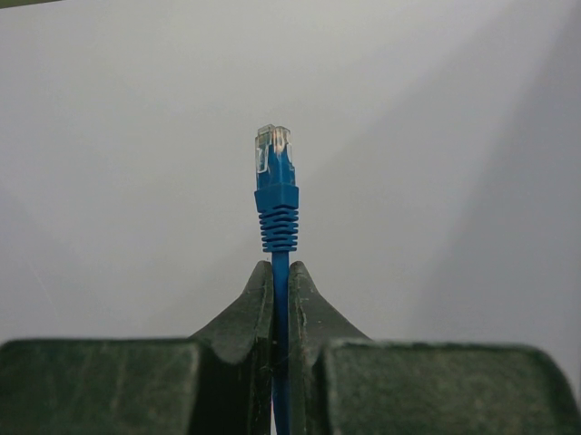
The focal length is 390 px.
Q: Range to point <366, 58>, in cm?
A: 62.8 cm
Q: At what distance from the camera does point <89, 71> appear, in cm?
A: 68.2 cm
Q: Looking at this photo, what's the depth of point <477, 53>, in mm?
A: 605 mm
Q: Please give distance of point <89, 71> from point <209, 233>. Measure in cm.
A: 35.5 cm
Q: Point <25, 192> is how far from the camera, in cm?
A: 73.5 cm
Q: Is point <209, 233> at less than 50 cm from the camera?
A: no
